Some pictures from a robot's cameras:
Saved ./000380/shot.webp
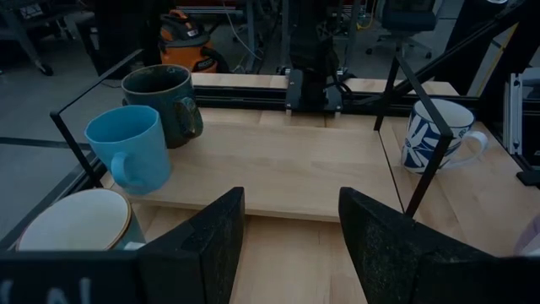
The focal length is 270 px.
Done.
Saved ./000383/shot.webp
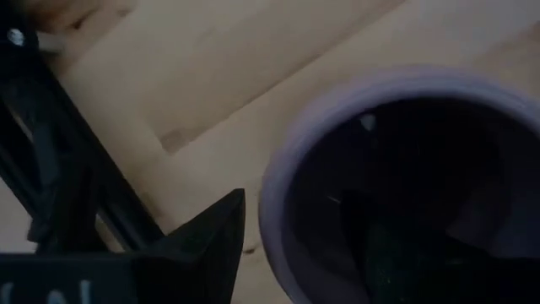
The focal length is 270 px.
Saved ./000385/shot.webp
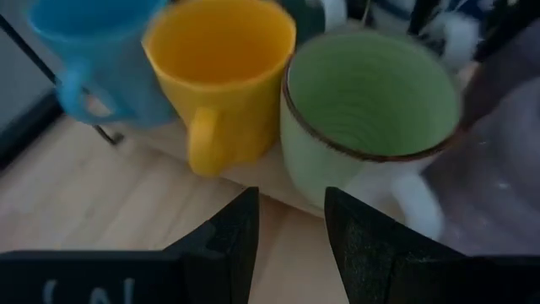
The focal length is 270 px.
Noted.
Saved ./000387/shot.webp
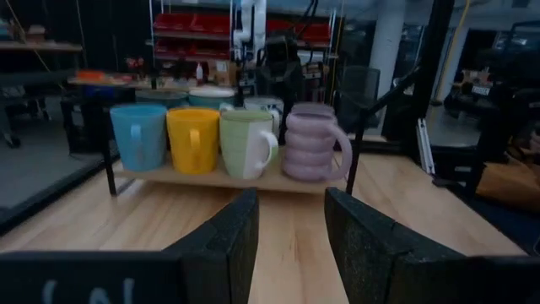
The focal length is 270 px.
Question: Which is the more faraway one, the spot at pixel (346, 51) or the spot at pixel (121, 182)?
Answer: the spot at pixel (346, 51)

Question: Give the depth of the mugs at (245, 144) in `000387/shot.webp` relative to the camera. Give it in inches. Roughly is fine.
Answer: 16 inches

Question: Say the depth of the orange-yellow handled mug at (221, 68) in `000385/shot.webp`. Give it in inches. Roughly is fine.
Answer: 9 inches

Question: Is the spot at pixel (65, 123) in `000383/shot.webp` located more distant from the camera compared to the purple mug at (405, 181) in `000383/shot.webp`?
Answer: yes

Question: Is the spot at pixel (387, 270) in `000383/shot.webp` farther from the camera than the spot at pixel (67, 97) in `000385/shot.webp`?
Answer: no

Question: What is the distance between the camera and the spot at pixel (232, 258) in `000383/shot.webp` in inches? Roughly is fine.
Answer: 3 inches

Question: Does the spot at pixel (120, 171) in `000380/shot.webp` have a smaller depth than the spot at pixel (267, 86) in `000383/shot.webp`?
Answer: no

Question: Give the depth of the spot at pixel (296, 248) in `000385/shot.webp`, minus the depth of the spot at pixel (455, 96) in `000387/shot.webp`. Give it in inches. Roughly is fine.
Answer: -31 inches

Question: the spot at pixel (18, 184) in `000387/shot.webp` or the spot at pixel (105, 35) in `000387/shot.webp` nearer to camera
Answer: the spot at pixel (18, 184) in `000387/shot.webp`

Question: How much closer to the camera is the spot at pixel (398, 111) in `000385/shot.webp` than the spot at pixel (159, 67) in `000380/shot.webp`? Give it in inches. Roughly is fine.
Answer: 11 inches

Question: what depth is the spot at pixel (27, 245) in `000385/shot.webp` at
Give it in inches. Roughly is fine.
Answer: 9 inches

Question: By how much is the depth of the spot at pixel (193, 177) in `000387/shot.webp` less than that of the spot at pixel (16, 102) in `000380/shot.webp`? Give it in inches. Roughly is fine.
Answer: 79 inches

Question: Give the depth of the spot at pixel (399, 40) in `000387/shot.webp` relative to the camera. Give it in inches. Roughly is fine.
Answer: 145 inches

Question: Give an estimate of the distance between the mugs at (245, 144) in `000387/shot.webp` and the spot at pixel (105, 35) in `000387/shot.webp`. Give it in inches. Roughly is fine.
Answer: 161 inches

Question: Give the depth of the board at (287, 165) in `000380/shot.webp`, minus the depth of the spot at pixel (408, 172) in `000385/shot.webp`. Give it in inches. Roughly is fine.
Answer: 12 inches

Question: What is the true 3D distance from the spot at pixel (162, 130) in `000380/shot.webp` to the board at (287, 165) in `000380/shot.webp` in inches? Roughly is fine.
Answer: 7 inches

